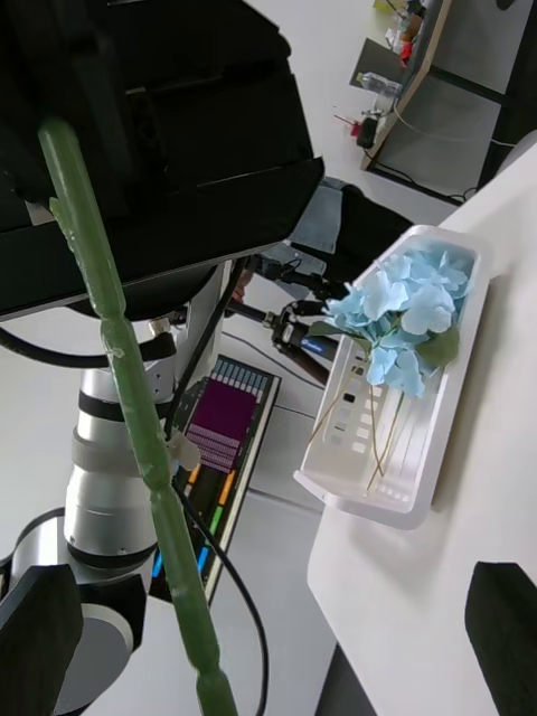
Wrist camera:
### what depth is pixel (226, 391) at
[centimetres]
217

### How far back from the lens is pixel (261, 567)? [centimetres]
226

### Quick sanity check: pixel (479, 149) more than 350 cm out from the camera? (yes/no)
no

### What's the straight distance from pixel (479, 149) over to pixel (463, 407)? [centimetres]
248

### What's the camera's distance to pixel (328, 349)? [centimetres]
109

